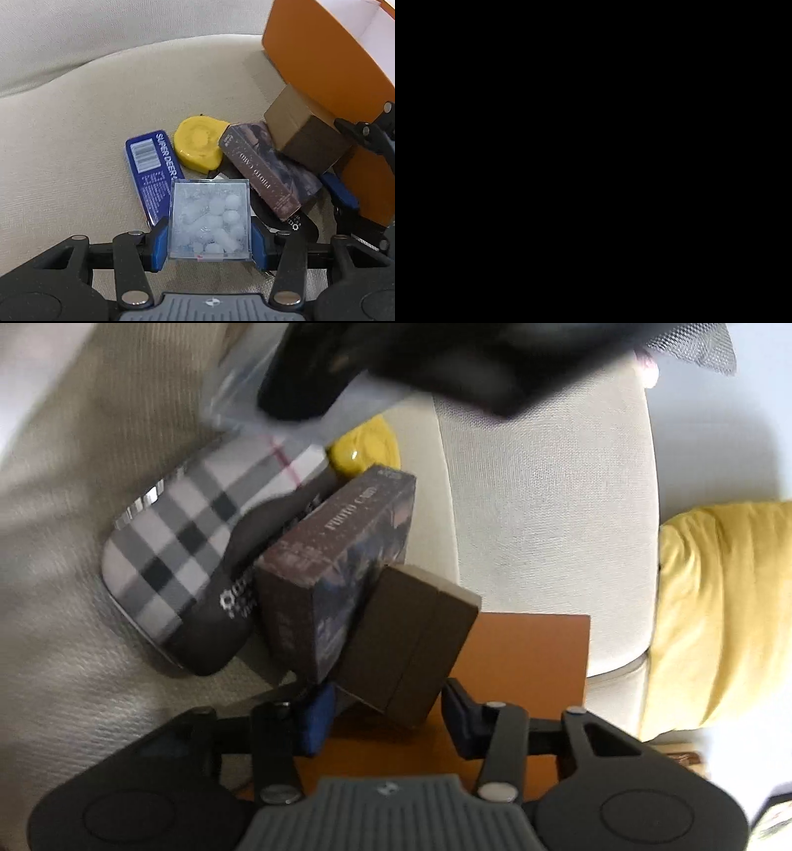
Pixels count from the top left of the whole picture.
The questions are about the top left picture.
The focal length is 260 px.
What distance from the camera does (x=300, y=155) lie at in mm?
212

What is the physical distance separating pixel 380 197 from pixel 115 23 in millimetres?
391

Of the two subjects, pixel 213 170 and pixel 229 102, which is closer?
pixel 213 170

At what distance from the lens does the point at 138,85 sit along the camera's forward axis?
0.295 m

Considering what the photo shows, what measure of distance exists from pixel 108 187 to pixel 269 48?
262 mm

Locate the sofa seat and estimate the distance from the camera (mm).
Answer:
(72, 144), 249 mm

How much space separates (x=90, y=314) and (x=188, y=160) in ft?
0.594

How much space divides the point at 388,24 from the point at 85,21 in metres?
0.454

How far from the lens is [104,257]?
9.0cm

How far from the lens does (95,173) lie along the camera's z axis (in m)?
0.232

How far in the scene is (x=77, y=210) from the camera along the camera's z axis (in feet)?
0.698

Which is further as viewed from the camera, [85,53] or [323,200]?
[85,53]

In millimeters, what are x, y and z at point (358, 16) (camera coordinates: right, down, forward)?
(247, -229, 299)

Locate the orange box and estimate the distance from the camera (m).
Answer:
[326, 67], 0.218 m

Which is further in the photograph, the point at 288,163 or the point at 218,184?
the point at 288,163

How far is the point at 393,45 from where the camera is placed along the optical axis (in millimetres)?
281

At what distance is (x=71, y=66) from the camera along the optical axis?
33.9 cm

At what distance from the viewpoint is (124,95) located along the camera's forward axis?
28.6cm

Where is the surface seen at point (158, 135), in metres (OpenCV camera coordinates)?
(-0.036, -0.023, 0.236)
